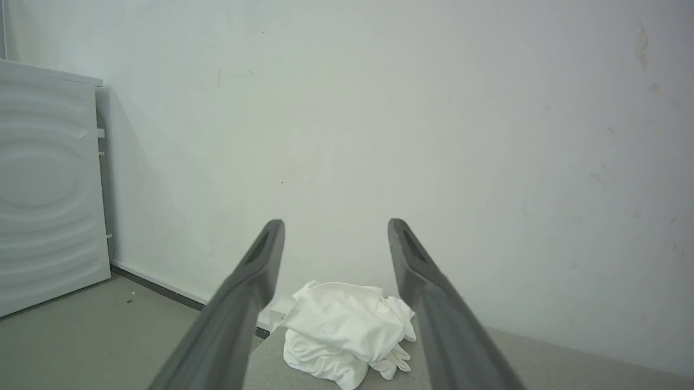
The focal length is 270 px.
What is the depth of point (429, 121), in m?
0.623
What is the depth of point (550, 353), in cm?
43.2
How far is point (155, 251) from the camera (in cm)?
114.2
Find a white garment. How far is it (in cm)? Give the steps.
Pixel: (348, 325)
Edges: (288, 329), (398, 343)
Apparent size = √((398 - 288)² + (343 - 329)²) = 111 px
Physical size ≈ 15.3 cm
Depth = focal length × physical size / apparent size = 270 × 15.3 / 111 = 37.2 cm
